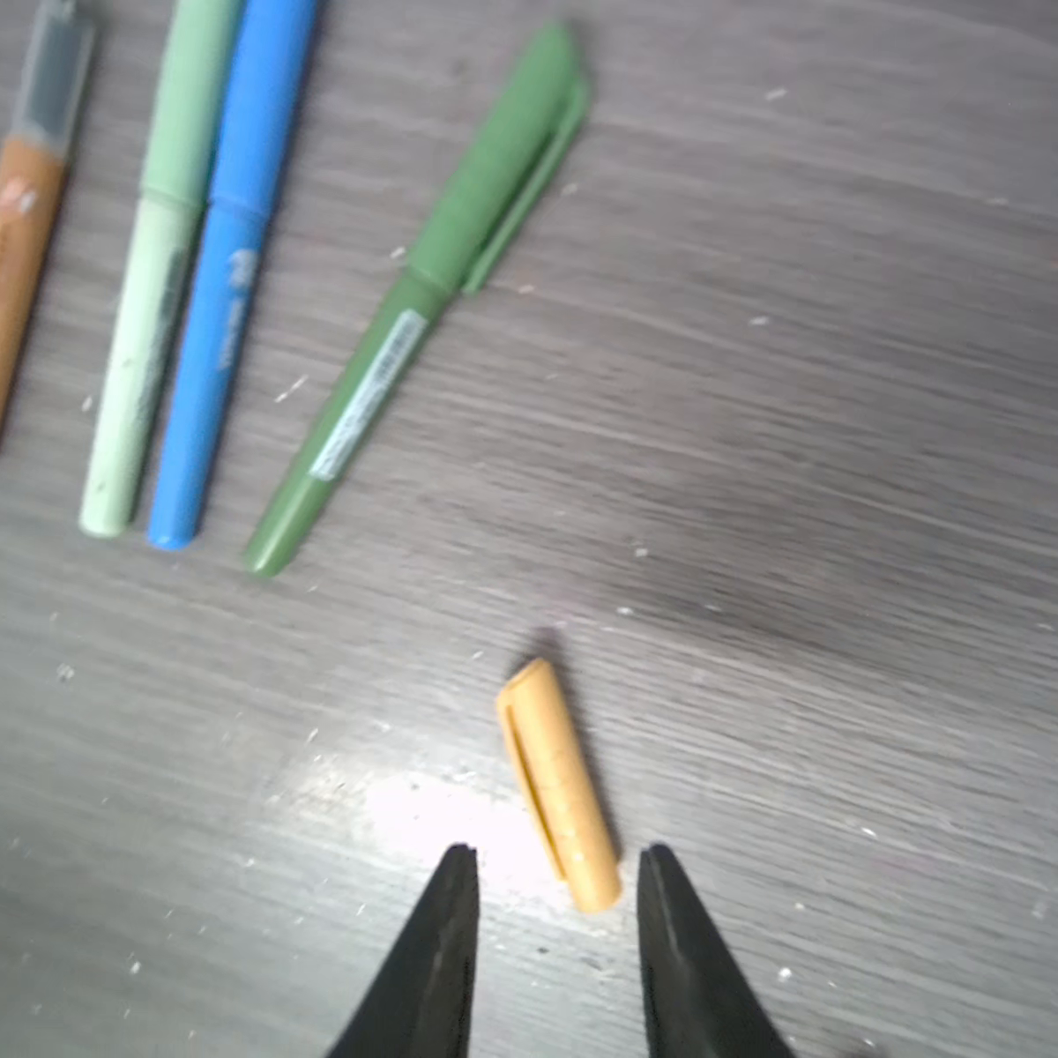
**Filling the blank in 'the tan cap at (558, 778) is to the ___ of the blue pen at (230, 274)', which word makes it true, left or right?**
right

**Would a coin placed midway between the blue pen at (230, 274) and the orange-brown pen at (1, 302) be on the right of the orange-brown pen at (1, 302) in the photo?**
yes

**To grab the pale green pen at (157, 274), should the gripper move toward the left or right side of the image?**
left

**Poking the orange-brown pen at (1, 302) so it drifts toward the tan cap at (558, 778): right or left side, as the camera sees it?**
left

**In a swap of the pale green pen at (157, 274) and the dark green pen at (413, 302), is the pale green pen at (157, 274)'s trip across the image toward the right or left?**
right

